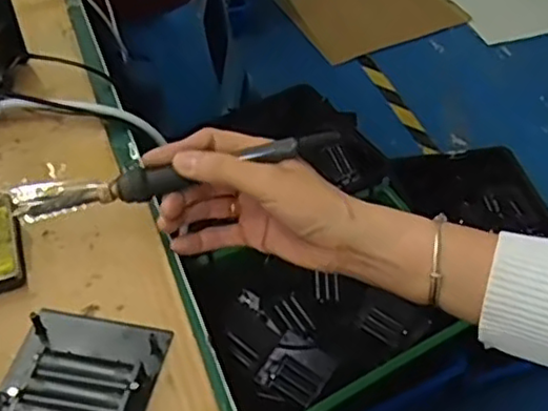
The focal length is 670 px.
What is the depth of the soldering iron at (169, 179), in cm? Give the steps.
Edge pixels: (9, 198), (339, 141)
Real size across the line of sight ≈ 21.7 cm
Size in pixels = √((339 - 9)² + (198 - 141)²) = 335 px
Distance from the camera = focal length × real size / size in pixels = 670 × 21.7 / 335 = 43.4 cm
